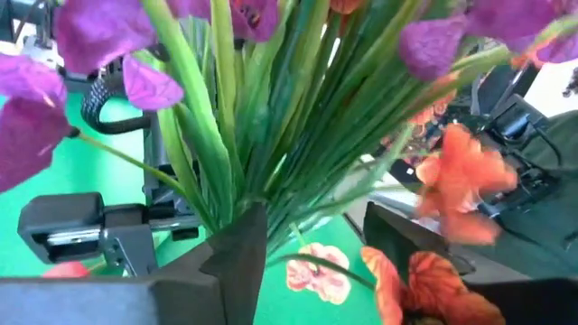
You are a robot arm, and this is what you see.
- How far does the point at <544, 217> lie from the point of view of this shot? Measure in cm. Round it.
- The camera is 56 cm from the point at <544, 217>.
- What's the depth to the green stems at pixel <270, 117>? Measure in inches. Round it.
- Somewhere near 4 in.
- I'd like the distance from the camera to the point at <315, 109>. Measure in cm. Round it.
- Looks like 10 cm.
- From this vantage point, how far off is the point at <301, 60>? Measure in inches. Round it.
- 4 in from the camera.
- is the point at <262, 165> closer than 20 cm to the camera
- yes
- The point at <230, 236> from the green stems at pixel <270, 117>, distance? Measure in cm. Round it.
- Approximately 4 cm.
